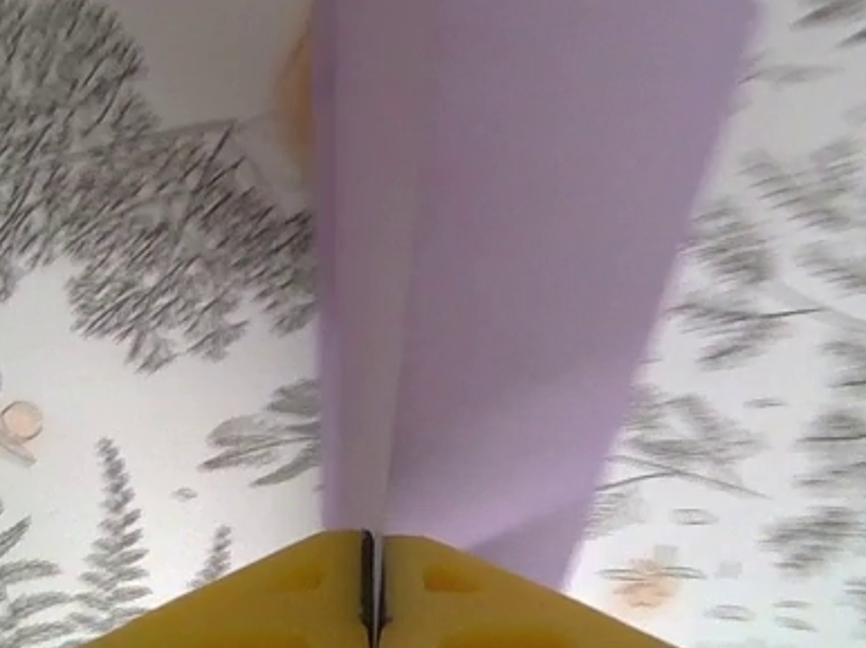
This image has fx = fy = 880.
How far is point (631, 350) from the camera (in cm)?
17.3
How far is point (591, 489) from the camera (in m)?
0.175
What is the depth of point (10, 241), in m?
0.159
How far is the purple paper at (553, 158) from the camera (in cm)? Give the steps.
Physical size ≈ 7.5 cm
Edge pixels: (319, 121), (698, 181)
Size in pixels = √((698 − 319)² + (181 − 121)²) = 384 px
Depth = focal length × physical size / size in pixels = 880 × 7.5 / 384 = 17.2 cm
